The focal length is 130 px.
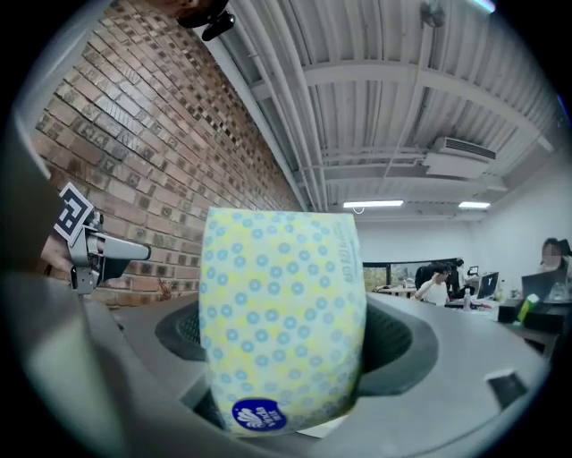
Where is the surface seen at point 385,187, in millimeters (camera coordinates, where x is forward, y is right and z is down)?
(2415, 2074, -847)

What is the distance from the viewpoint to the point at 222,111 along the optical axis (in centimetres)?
67.9

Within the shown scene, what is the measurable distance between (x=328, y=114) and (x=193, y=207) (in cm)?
182.6

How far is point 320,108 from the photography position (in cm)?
130.4

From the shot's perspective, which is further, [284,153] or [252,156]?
[284,153]

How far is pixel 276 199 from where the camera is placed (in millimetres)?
1548

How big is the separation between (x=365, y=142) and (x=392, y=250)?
2.80 meters

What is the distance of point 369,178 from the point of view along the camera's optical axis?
6.445ft

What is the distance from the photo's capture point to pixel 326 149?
190.8 centimetres

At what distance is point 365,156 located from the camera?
63.96 inches

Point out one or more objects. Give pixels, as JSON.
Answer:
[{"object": "pack", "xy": [281, 312]}]

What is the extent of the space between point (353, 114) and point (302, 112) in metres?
0.70

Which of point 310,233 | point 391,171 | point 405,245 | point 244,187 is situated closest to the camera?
point 310,233

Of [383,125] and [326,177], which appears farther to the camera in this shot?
[326,177]

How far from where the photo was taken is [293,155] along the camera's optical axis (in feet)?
7.02

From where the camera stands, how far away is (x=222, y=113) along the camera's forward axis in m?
0.69

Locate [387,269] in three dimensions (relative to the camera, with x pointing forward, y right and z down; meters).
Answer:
(2.984, 2.632, 1.112)

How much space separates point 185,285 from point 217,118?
3.207 ft
